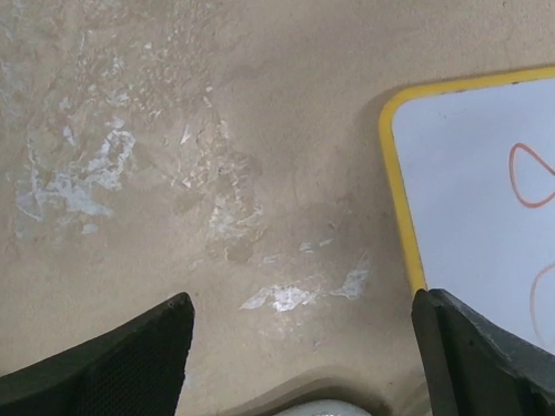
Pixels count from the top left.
> From the camera's viewpoint, is the spot at 158,34 closer in than the spot at 286,402? Yes or no?
Yes.
> What's the distance from my viewpoint to the spot at 177,253? I need it in millimeters. Roughly is fine.
252
> Measure how far the spot at 158,34 and the spot at 211,31 are from each other. I need it in millimeters. Roughly is fine.
24
> Could you estimate how far the spot at 130,215 is from the camera? I need it in millimeters. Roughly is fine.
247
> The spot at 143,152 — depth? I need it in millimeters. Roughly is fine.
238
> Please report the distance between the lens and the spot at 66,93. I need it in millimeters. Roughly is fine.
232
